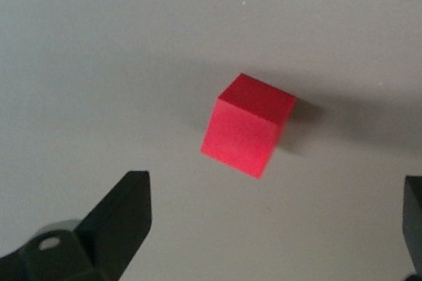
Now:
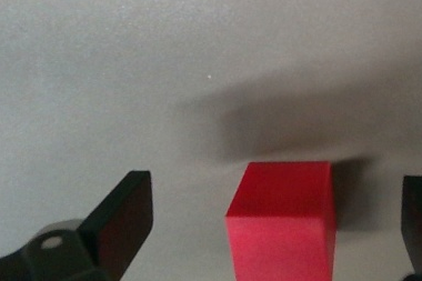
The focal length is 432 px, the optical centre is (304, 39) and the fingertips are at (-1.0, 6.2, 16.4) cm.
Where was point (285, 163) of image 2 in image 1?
[266, 85]
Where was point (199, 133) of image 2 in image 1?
[216, 37]
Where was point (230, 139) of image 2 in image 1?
[235, 50]
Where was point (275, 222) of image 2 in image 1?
[247, 116]
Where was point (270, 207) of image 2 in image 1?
[246, 106]
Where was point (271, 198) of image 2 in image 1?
[249, 100]
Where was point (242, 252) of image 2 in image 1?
[216, 125]
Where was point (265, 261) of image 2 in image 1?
[228, 137]
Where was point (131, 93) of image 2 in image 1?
out of view
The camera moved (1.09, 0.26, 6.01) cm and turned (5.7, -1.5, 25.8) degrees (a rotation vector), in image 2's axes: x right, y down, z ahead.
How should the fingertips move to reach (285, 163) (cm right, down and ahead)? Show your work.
Match in image 1: (266, 85)
Lens distortion: small
With the camera's turn undone = (266, 85) rotated by (-5.7, 1.5, -25.8) degrees = (310, 137)
Disparity in y = 137 - 163 = -26 px
Pixels from centre = 137 - 39 = 98 px
Depth = (focal length * move down - pixels from centre * move ahead) / disparity = (432 * 0.26 - 98 * 6.01) / (-26) = (112.32 - 588.98) / (-26) = -476.66 / (-26) = 18.3 cm
Right of the camera = (x - centre x) * depth / focal length = (285 - 304) * 18.3 / 432 = -0.8 cm
Down from the camera = (y - centre y) * depth / focal length = (163 - 39) * 18.3 / 432 = 5.3 cm
Offset = (right, down, depth) - fingertips = (-0.8, 5.3, 18.3) - (-1.0, 6.2, 16.4) = (0.2, -0.9, 1.9) cm
Between the fingers? no
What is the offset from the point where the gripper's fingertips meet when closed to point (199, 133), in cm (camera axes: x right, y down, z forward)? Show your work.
Match in image 1: (216, 37)
Lens distortion: small
With the camera's turn undone = (216, 37) rotated by (-5.7, 1.5, -25.8) degrees = (244, 115)
Disparity in x = 244 - 199 = 45 px
Pixels from centre = 244 - 304 = -60 px
Depth = (focal length * move right - pixels from centre * move ahead) / disparity = (432 * 1.09 - (-60) * 6.01) / 45 = (470.88 - (-360.6)) / 45 = 831.48 / 45 = 18.5 cm
Right of the camera = (x - centre x) * depth / focal length = (199 - 304) * 18.5 / 432 = -4.5 cm
Down from the camera = (y - centre y) * depth / focal length = (133 - 39) * 18.5 / 432 = 4.0 cm
Offset = (right, down, depth) - fingertips = (-4.5, 4.0, 18.5) - (-1.0, 6.2, 16.4) = (-3.5, -2.2, 2.1) cm
Between the fingers? no
